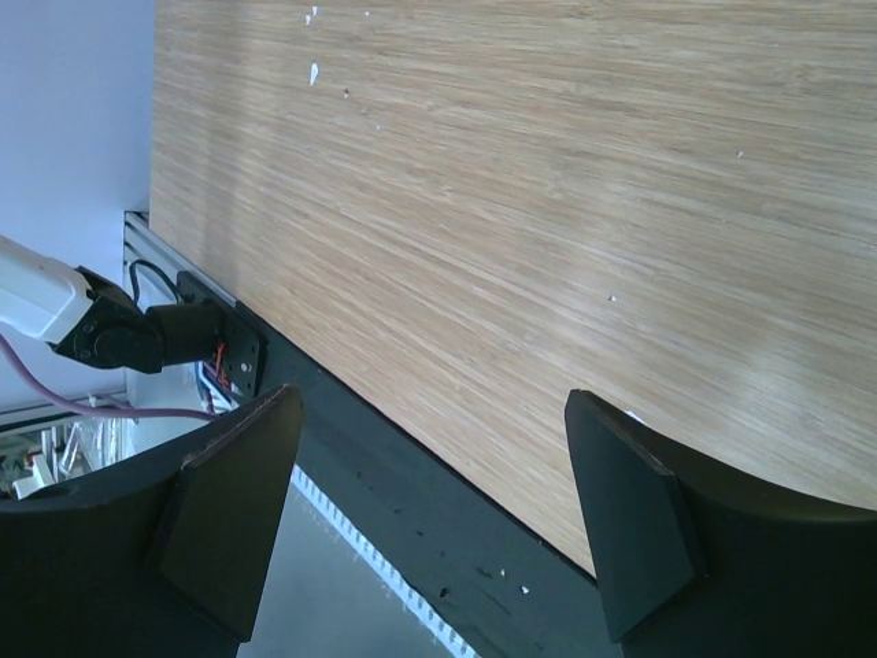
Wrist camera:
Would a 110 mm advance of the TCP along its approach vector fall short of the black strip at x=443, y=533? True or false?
false
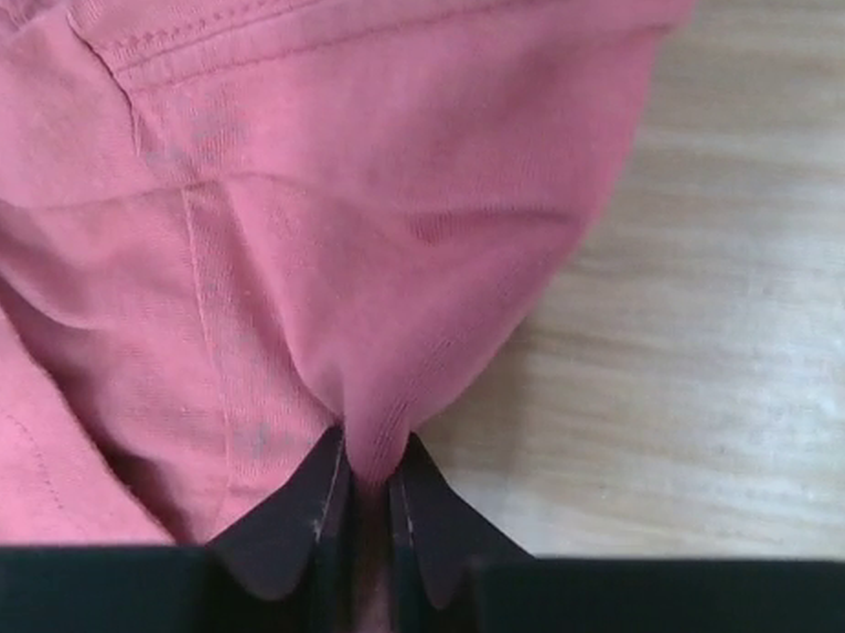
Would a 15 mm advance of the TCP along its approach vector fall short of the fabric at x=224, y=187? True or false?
true
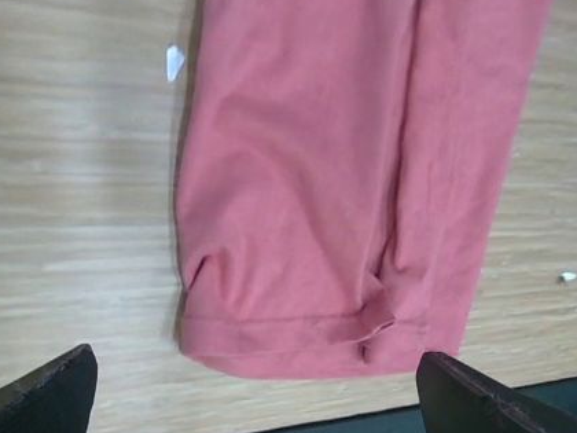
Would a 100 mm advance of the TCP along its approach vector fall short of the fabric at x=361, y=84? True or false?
true
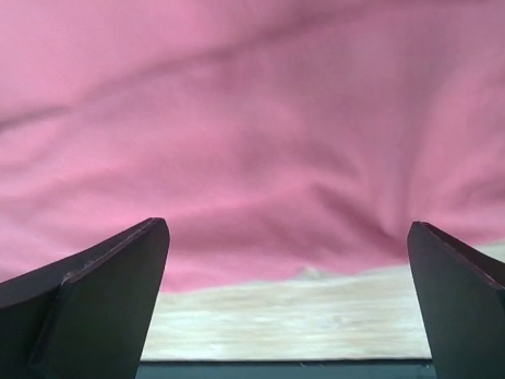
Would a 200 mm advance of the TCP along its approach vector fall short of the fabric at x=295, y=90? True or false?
false
